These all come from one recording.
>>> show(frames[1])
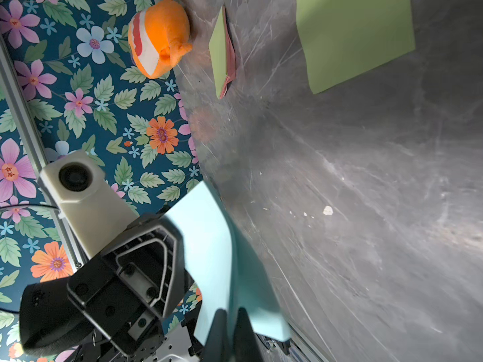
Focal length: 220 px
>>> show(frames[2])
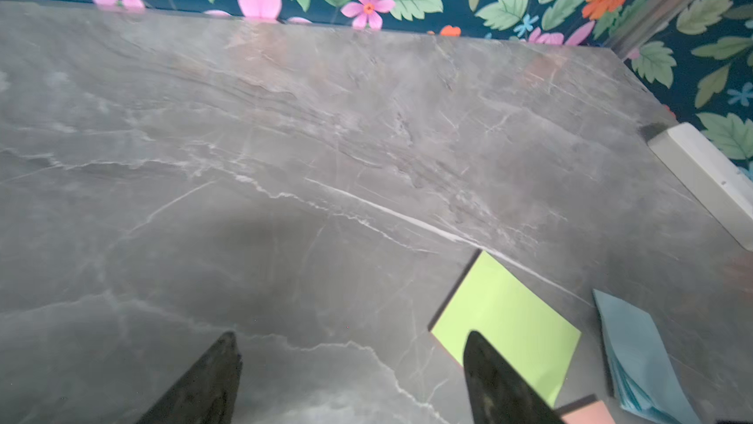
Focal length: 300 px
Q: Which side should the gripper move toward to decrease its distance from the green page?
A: right
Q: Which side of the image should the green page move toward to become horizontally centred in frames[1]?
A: left
